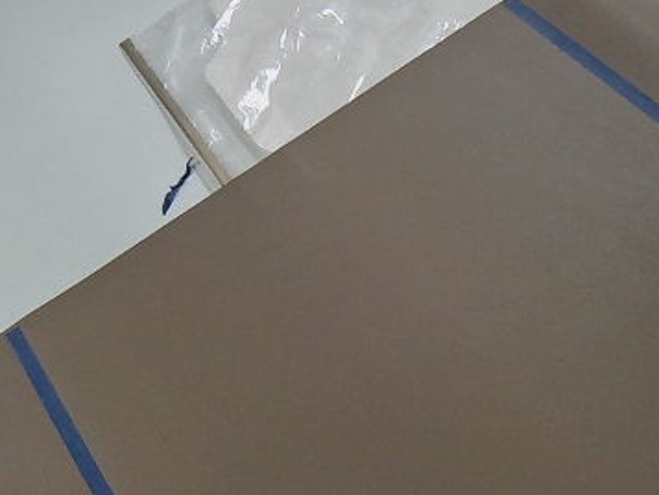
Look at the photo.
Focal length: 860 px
Could you tell me how far apart the point at <311, 331> and the point at <408, 215> really are?
Answer:
around 9.7cm
Next: the point at <96, 135> or the point at <80, 322>, which is closer to the camera?
Answer:
the point at <80, 322>
What distance is the point at <39, 436> from the camera at?
Answer:
around 50.0cm
In this image, which is closer: the point at <19, 96> or the point at <408, 215>?
Answer:
the point at <408, 215>
Please determine whether the point at <311, 331> is closer to the camera than the point at <634, 460>. Yes or no?
Answer:
no
What distance separates the point at <634, 460> from the point at <39, 436>?
Answer:
around 33.3cm
